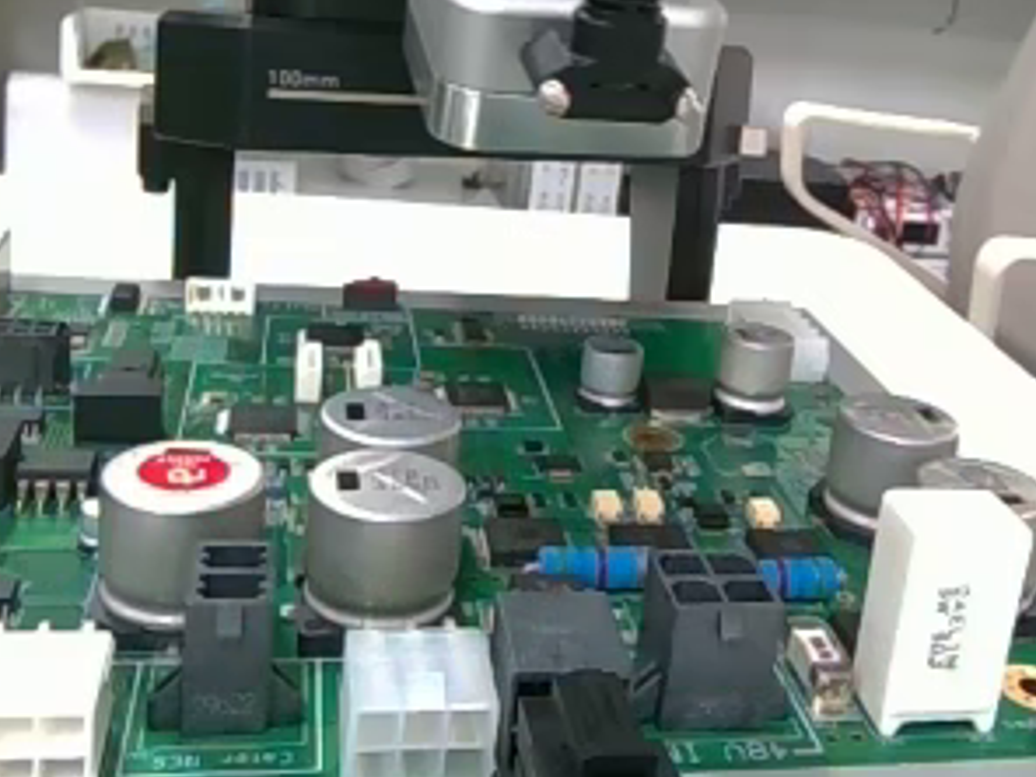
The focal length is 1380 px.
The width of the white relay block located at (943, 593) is 18 mm.
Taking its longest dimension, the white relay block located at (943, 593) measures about 27 mm.
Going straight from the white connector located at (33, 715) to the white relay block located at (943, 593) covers 98 mm.
